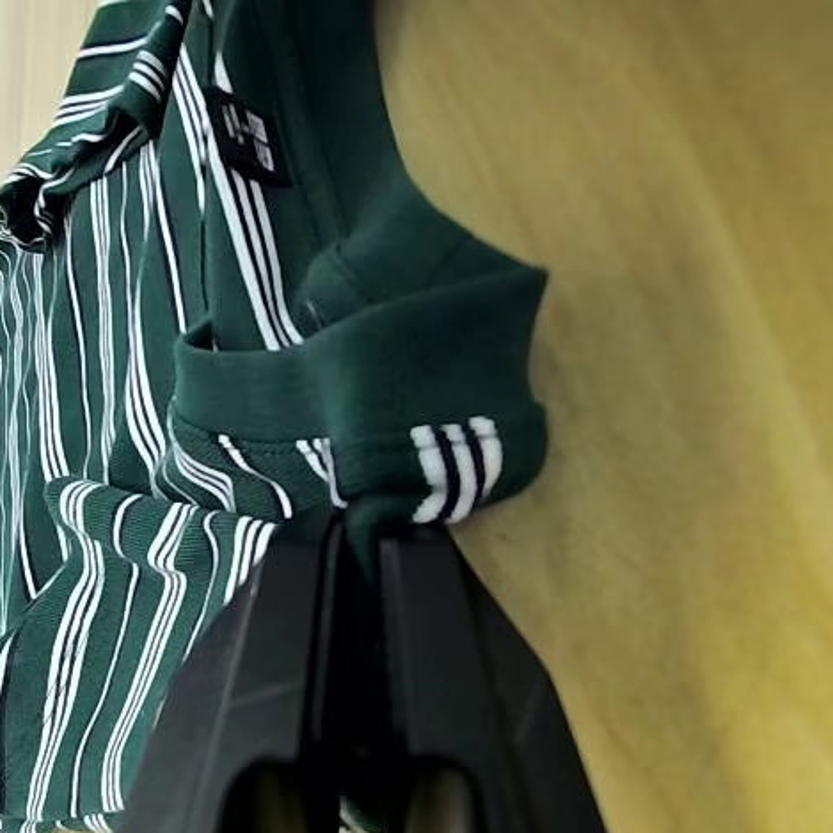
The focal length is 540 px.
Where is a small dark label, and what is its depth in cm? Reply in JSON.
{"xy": [247, 137], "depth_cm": 12.2}
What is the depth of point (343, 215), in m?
0.115
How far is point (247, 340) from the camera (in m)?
0.131
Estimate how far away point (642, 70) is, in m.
0.098
